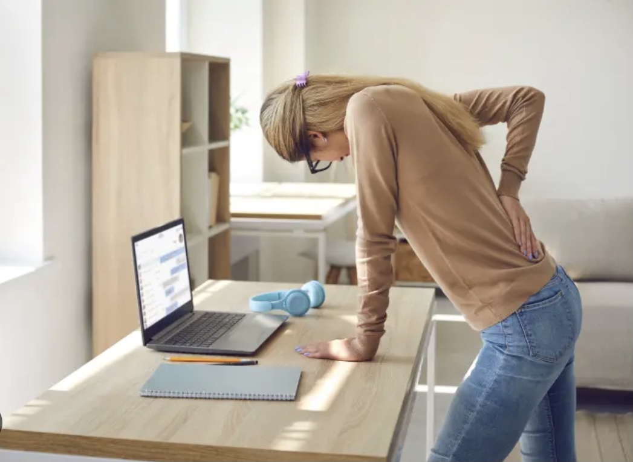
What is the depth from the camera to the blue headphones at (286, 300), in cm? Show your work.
Opposite edges: (250, 309), (325, 290)
Physical size across the view ≈ 18.7 cm
Apparent size = sqrt((325 - 250)^2 + (309 - 290)^2) = 77 px
Focal length ≈ 980 px
Depth = focal length * physical size / apparent size = 980 * 18.7 / 77 = 238.0 cm
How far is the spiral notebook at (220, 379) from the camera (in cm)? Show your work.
Opposite edges: (147, 379), (298, 383)
Physical size across the view ≈ 26.9 cm
Apparent size = sqrt((298 - 147)^2 + (383 - 379)^2) = 151 px
Depth = focal length * physical size / apparent size = 980 * 26.9 / 151 = 174.6 cm
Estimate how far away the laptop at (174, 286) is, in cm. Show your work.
Opposite edges: (139, 318), (287, 318)
Physical size across the view ≈ 32.3 cm
Apparent size = 287 - 139 = 148 px
Depth = focal length * physical size / apparent size = 980 * 32.3 / 148 = 213.9 cm
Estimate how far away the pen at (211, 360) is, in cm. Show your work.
Opposite edges: (165, 358), (258, 362)
Physical size across the view ≈ 18.1 cm
Apparent size = sqrt((258 - 165)^2 + (362 - 358)^2) = 93 px
Depth = focal length * physical size / apparent size = 980 * 18.1 / 93 = 190.7 cm
